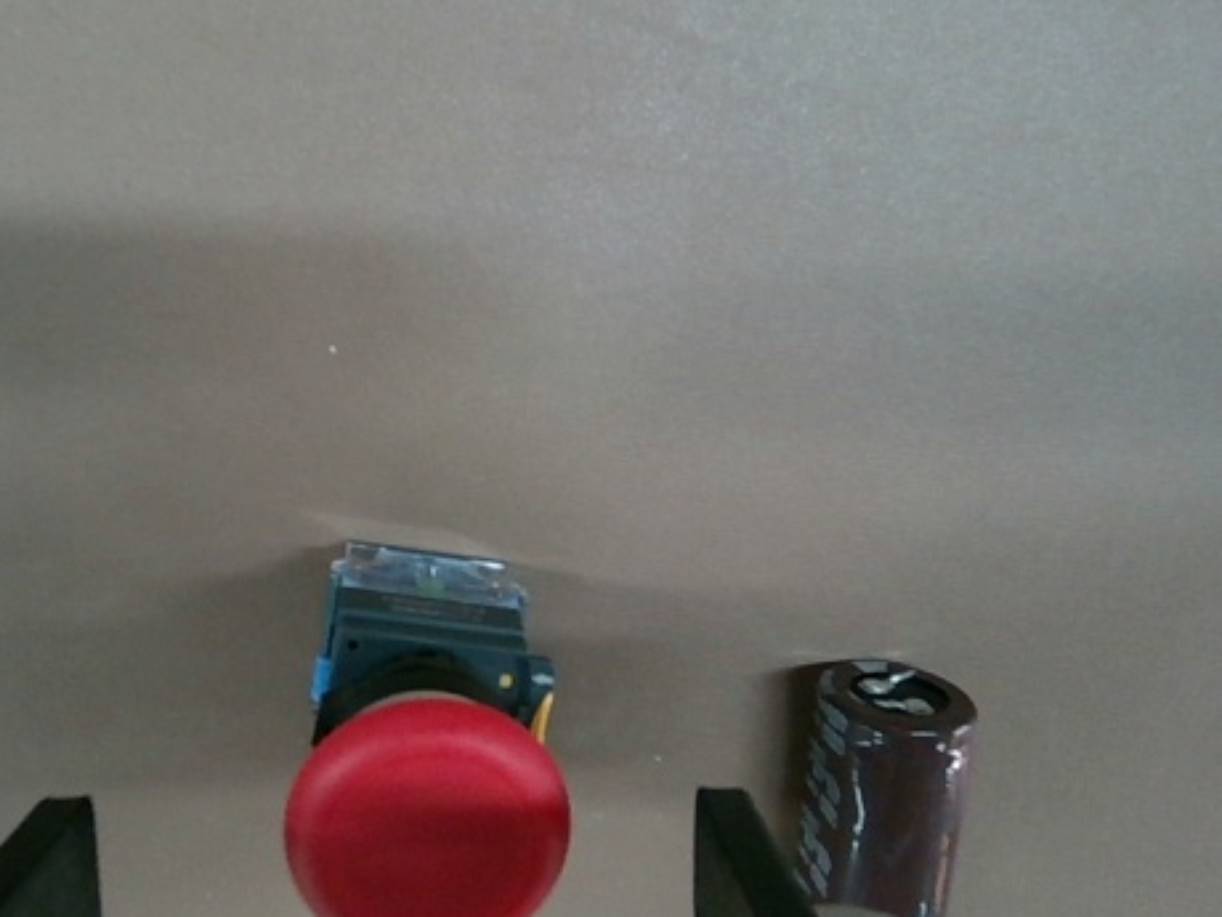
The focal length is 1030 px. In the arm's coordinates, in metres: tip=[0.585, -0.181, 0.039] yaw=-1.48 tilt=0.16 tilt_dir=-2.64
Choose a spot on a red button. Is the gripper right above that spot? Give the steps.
Red button: pixel (431, 809)
Spot straight below the gripper: (400, 818)
Offset right in the image ≈ 0.004 m
Offset up in the image ≈ 0.020 m
Image right, in the arm's axes = (cos(yaw), sin(yaw)) = (cos(-1.48), sin(-1.48)) = (0.091, -0.996)
Image up, in the arm's axes = (-sin(yaw), cos(yaw)) = (0.996, 0.091)
Move = offset right · image right + offset up · image up = 0.004 · (0.091, -0.996) + 0.020 · (0.996, 0.091) = (0.020, -0.002) m
New position = tip + move = (0.585, -0.181) + (0.020, -0.002) = (0.605, -0.183) m
Length of the move = √(0.020² + (-0.002)²) = 0.02010 m
Lined up (within 0.02 m)? 0.02010 ≥ 0.02, so no
